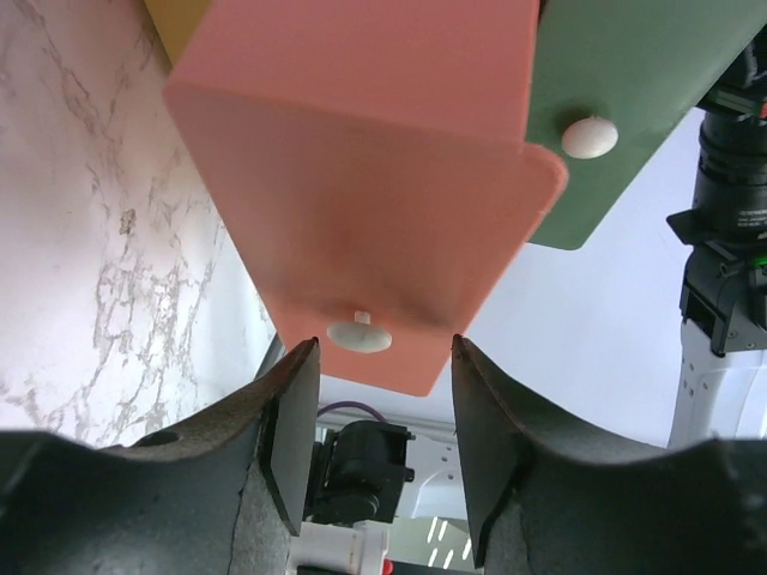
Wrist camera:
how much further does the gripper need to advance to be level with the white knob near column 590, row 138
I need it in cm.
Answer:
about 8.2 cm
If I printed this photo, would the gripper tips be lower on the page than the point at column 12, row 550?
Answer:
no
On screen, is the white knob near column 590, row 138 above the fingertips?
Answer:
yes
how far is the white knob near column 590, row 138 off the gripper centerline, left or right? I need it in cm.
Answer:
right 8.1 cm
